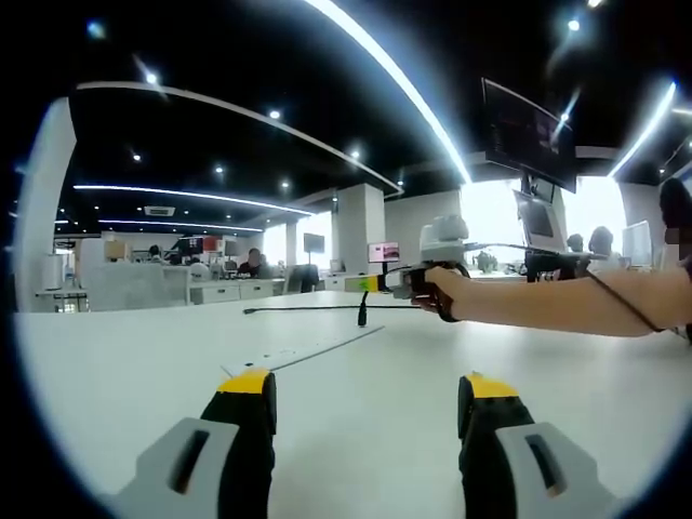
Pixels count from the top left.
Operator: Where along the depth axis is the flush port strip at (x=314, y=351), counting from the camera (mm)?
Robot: 298 millimetres
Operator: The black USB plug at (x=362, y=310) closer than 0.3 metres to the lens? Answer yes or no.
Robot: no
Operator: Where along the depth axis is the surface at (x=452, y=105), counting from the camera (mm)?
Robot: 2227 millimetres
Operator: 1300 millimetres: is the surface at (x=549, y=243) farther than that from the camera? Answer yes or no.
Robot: no
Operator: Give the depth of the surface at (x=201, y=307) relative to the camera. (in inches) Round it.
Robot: 24 inches
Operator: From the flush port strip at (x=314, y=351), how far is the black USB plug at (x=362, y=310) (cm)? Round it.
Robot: 15 centimetres
